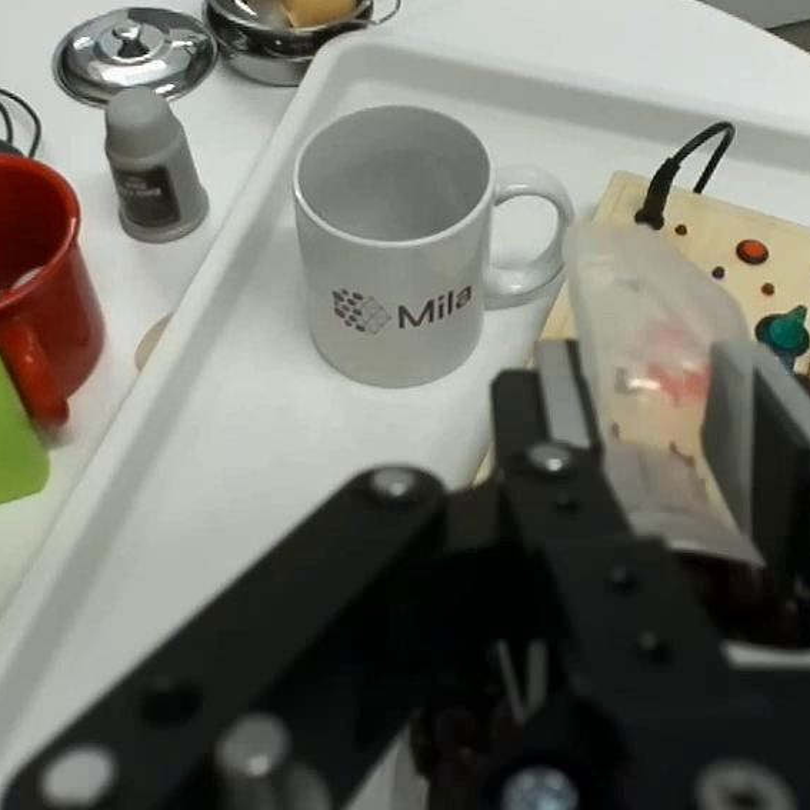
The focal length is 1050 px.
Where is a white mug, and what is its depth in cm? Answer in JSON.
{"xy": [397, 253], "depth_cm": 39.6}
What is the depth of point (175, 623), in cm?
40.5
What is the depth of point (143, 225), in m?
0.53
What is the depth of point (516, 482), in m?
0.12
